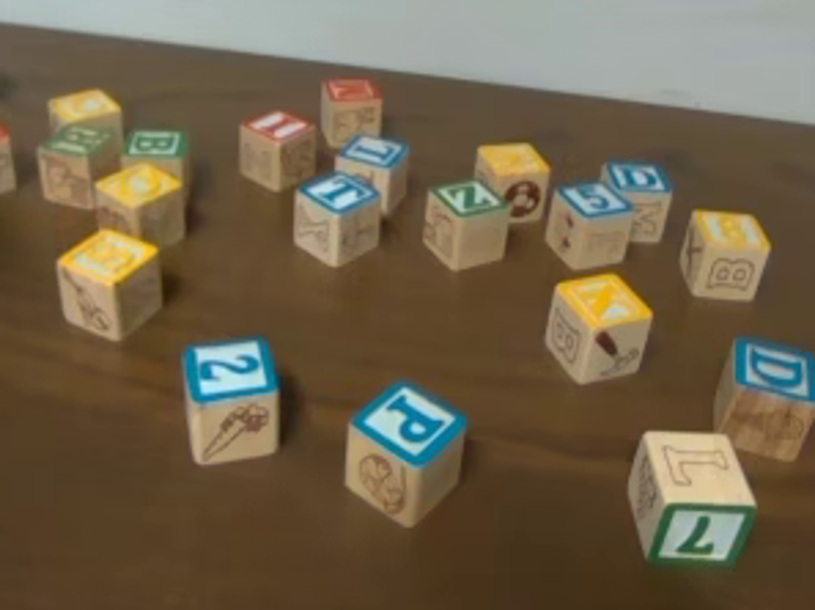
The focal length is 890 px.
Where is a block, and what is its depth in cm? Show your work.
Position in the image: (410, 430)
Opposite edges: (354, 417), (454, 484)
Apparent span = sqrt((454 - 354)^2 + (484 - 417)^2) = 120 px
Physical span: about 4.2 cm
Depth = focal length * physical span / apparent span = 890 * 4.2 / 120 = 31.1 cm
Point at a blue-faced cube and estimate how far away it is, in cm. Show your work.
Position in the image: (769, 386)
Opposite edges: (752, 452), (782, 347)
Apparent span = sqrt((782 - 752)^2 + (452 - 347)^2) = 109 px
Physical span: about 4.2 cm
Depth = focal length * physical span / apparent span = 890 * 4.2 / 109 = 34.3 cm
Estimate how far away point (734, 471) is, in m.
0.289
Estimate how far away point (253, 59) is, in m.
0.624
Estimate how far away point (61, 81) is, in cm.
57.1
